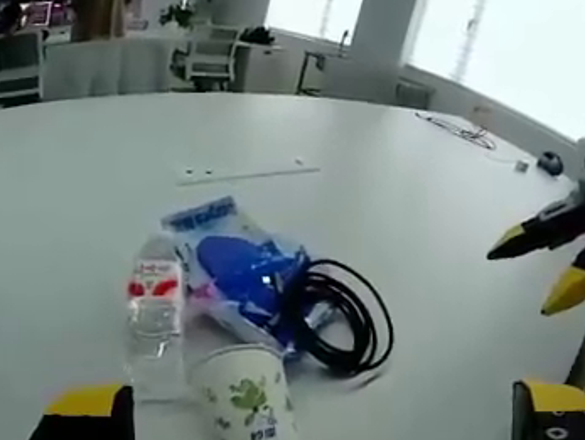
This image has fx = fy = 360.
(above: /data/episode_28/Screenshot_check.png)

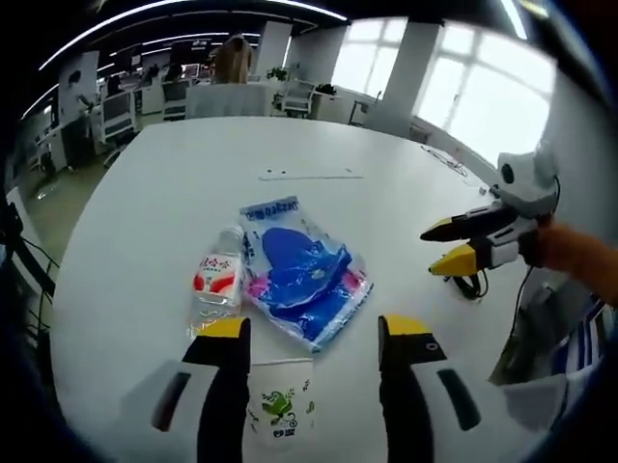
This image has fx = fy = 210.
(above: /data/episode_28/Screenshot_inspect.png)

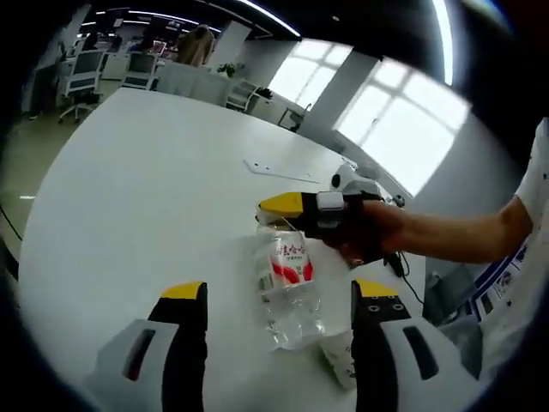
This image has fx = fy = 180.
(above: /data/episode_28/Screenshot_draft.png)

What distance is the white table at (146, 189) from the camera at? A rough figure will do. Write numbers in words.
two hundred thirteen millimetres

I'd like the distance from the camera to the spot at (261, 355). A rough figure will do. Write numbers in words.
one hundred thirty-five millimetres

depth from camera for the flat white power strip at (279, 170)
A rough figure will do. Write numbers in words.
five hundred seventeen millimetres

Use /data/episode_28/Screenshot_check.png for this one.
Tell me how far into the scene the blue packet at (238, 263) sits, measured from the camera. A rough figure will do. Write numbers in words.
three hundred ninety-four millimetres

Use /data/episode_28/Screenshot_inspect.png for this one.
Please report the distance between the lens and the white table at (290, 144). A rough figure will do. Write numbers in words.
six hundred nineteen millimetres

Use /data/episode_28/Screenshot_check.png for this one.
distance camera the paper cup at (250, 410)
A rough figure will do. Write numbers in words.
two hundred millimetres

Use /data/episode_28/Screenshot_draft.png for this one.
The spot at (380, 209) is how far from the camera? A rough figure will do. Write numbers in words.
two hundred eighteen millimetres

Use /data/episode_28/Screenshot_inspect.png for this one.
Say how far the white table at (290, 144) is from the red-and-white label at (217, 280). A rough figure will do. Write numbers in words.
five hundred forty-seven millimetres

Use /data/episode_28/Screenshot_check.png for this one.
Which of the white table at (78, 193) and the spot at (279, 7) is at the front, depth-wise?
the white table at (78, 193)

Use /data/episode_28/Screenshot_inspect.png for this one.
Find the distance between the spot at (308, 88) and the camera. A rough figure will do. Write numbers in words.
two thousand six hundred seventy-seven millimetres

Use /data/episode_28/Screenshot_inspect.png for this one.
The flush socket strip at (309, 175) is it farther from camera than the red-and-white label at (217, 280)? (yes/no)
yes

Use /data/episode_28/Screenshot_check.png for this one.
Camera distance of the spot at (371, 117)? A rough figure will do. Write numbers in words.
one thousand two hundred sixty-eight millimetres

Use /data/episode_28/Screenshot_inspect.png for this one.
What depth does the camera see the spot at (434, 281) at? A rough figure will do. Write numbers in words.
three hundred twenty-one millimetres

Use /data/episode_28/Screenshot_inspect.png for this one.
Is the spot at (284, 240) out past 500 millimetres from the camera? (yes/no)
no

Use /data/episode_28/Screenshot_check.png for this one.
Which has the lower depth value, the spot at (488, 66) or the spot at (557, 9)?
the spot at (557, 9)

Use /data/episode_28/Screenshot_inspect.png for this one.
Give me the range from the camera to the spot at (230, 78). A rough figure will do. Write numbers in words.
one thousand seven hundred eighty-six millimetres

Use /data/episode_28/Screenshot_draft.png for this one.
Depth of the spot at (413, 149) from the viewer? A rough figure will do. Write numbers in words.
one thousand nine hundred thirty-eight millimetres

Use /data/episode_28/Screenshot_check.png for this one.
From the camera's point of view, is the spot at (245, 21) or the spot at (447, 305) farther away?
the spot at (245, 21)

